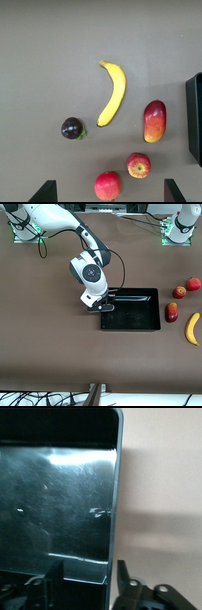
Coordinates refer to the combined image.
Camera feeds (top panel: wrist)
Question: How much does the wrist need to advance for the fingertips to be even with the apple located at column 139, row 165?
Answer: 32.7 centimetres.

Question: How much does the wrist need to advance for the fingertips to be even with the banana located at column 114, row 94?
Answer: 35.2 centimetres.

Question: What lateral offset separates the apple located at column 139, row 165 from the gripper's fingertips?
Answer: 5.4 centimetres right.

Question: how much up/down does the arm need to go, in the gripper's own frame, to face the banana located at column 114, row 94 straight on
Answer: 8.8 centimetres up.

